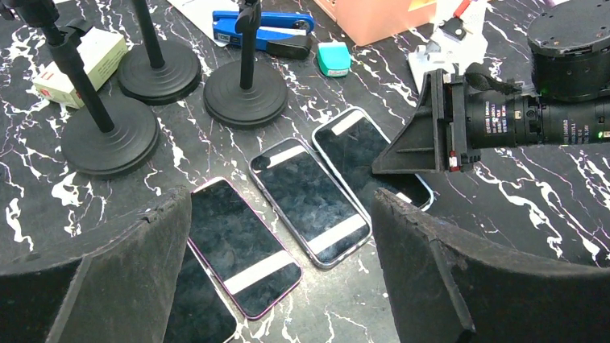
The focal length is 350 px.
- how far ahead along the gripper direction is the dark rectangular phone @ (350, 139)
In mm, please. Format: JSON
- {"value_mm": 207}
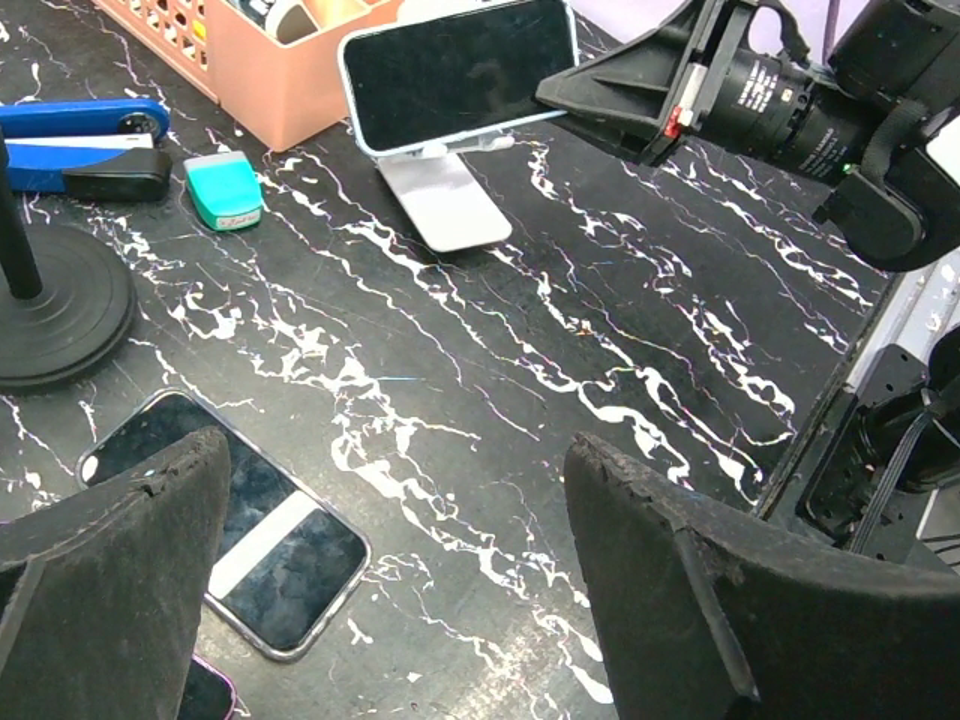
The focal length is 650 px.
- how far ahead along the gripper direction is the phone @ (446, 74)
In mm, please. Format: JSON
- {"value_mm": 308}
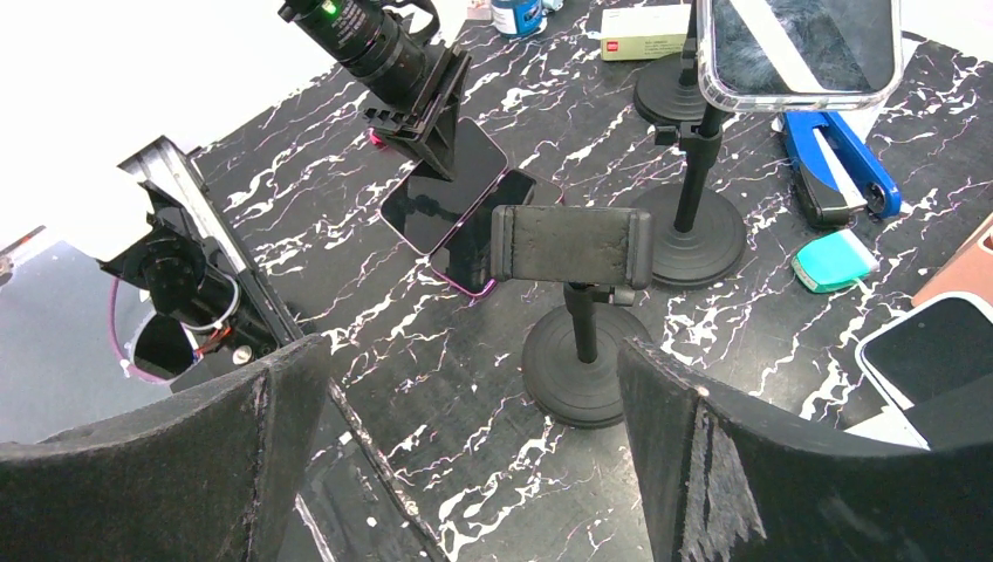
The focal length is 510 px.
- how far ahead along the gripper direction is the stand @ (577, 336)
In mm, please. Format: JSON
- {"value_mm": 127}
